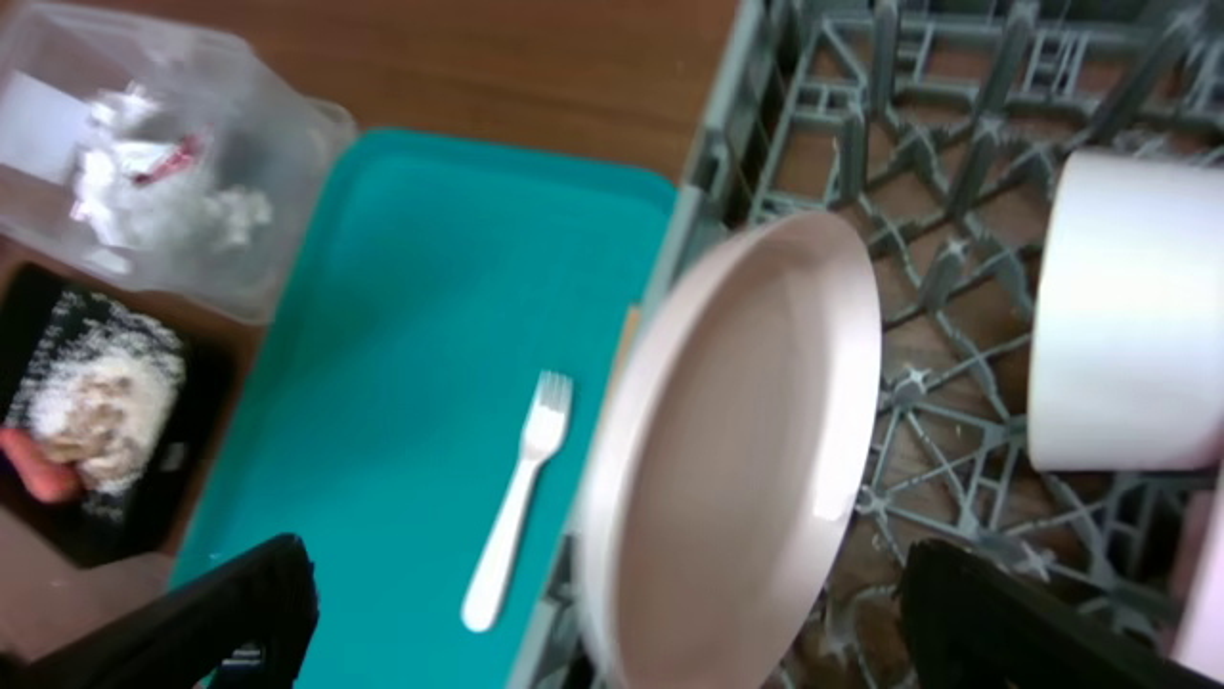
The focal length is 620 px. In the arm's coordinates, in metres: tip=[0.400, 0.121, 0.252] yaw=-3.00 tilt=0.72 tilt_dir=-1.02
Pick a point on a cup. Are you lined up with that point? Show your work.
Cup: pixel (1129, 332)
Where the gripper would land if lowered vertically: (745, 514)
Offset right in the picture: about 0.119 m
Offset up in the picture: about 0.057 m
Picture right, in the arm's axes = (cos(yaw), sin(yaw)) = (cos(-3.00), sin(-3.00)) = (-0.990, -0.141)
Picture up, in the arm's axes = (-sin(yaw), cos(yaw)) = (0.141, -0.990)
Move = offset right * picture right + offset up * picture up = 0.119 * (-0.990, -0.141) + 0.057 * (0.141, -0.990) = (-0.110, -0.073) m
Goal = tip + move = (0.400, 0.121) + (-0.110, -0.073) = (0.290, 0.048) m
Length of the move = sqrt((-0.110)^2 + (-0.073)^2) = 0.132 m
Lined up (within 0.02 m)? 0.132 >= 0.02, so no
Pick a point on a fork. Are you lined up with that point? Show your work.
Fork: pixel (546, 423)
Where the gripper would land if lowered vertically: (745, 514)
Offset right in the picture: about -0.127 m
Offset up in the picture: about 0.047 m
Picture right, in the arm's axes = (cos(yaw), sin(yaw)) = (cos(-3.00), sin(-3.00)) = (-0.990, -0.141)
Picture up, in the arm's axes = (-sin(yaw), cos(yaw)) = (0.141, -0.990)
Move = offset right * picture right + offset up * picture up = -0.127 * (-0.990, -0.141) + 0.047 * (0.141, -0.990) = (0.132, -0.029) m
Goal = tip + move = (0.400, 0.121) + (0.132, -0.029) = (0.532, 0.092) m
Length of the move = sqrt(0.132^2 + (-0.029)^2) = 0.135 m
Lined up (within 0.02 m)? 0.135 >= 0.02, so no
